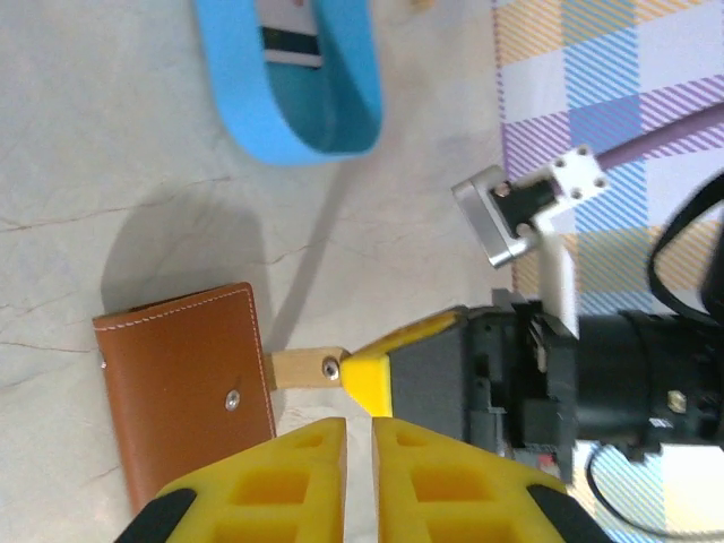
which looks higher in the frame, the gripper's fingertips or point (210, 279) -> point (210, 279)
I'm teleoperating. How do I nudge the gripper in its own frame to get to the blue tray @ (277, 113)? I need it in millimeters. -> 35 left / 50 up / 141 forward
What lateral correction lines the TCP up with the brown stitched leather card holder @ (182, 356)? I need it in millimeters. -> 74 left
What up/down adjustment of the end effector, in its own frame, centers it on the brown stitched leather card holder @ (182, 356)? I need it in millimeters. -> 42 down
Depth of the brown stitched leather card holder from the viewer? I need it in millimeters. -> 188
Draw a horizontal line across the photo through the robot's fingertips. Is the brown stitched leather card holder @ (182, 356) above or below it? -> above
